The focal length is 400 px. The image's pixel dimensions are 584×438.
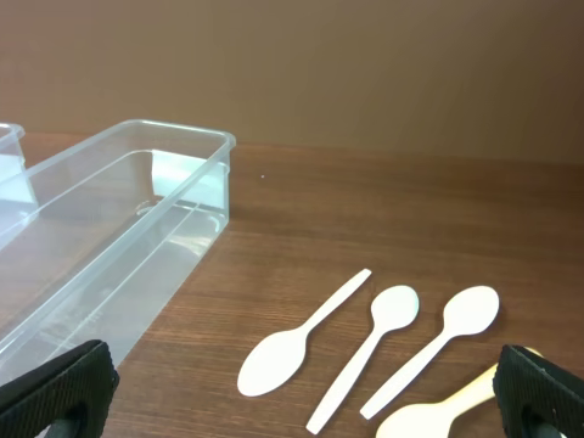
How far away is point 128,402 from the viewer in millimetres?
269

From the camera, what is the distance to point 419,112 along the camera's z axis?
590 mm

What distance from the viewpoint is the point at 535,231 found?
45.6cm

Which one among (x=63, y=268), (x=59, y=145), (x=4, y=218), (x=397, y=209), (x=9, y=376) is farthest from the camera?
(x=59, y=145)

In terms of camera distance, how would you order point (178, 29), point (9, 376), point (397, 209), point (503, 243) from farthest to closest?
point (178, 29) > point (397, 209) > point (503, 243) > point (9, 376)

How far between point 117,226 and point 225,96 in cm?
26.4

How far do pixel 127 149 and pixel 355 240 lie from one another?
10.49 inches

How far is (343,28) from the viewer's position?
53.1 cm

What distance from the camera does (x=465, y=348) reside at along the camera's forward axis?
313 mm

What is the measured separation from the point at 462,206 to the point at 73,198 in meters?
0.442

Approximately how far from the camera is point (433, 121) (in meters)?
0.596

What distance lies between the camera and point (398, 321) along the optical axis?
333 millimetres

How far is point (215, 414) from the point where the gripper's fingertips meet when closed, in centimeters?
20.1

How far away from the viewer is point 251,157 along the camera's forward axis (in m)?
0.592

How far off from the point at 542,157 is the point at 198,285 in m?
0.572

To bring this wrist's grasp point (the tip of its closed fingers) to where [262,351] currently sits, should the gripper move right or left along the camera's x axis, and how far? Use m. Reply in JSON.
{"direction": "left", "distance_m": 0.026}

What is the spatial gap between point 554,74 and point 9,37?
0.775 m

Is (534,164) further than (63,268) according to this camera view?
Yes

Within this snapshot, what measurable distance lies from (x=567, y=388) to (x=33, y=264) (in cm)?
40.8

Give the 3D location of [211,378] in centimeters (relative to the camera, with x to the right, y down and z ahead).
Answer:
(-5.8, 11.5, 28.6)

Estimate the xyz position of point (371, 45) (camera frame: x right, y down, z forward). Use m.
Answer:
(0.111, -0.240, 0.541)

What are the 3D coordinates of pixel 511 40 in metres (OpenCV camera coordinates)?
(0.301, -0.244, 0.526)

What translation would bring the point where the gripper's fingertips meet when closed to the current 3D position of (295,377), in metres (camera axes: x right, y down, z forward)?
(0.000, 0.081, 0.193)

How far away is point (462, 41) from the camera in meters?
0.531

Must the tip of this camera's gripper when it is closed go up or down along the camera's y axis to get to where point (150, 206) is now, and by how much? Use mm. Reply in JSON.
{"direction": "up", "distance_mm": 49}

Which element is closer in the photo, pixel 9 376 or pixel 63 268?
pixel 9 376

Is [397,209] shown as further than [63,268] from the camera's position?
Yes
